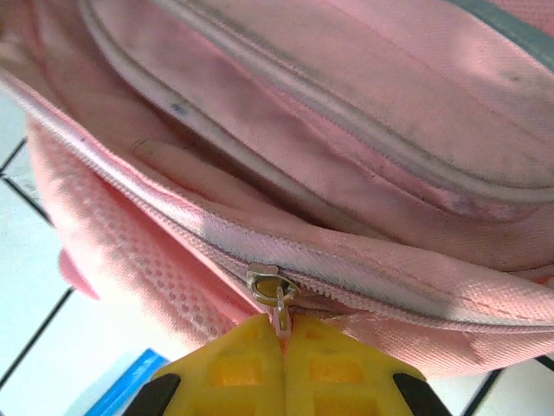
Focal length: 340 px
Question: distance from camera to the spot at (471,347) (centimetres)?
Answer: Roughly 10.2cm from the viewpoint.

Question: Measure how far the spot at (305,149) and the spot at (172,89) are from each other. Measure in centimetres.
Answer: 5.4cm or so.

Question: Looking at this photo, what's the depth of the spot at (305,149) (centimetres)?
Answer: Estimated at 12.0cm.

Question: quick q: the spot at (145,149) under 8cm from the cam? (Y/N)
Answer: N

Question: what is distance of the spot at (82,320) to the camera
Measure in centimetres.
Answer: About 19.5cm from the camera.

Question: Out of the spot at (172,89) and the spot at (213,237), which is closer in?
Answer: That's the spot at (213,237).

